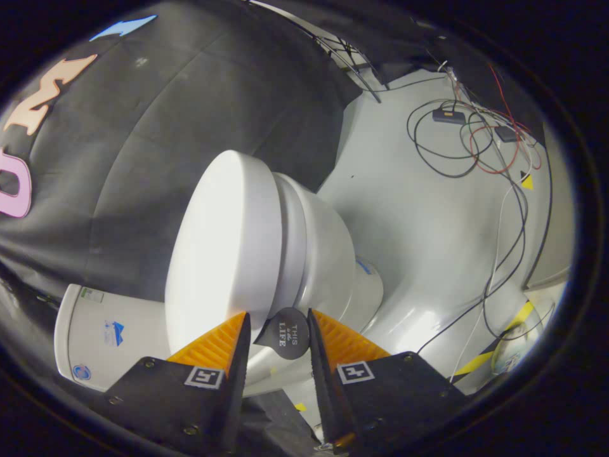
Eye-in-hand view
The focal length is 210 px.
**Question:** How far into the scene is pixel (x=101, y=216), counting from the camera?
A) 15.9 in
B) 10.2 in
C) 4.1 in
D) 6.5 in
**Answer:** A

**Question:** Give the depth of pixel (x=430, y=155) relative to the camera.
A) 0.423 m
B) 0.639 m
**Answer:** A

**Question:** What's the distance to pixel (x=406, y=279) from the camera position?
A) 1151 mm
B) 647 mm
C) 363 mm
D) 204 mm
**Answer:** C

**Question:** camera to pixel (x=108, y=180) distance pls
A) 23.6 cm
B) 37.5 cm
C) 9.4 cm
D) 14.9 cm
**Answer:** B

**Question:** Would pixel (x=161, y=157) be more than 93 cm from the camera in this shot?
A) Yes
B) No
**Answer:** B

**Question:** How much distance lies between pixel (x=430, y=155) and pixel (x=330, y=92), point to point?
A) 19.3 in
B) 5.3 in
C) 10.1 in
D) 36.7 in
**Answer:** A

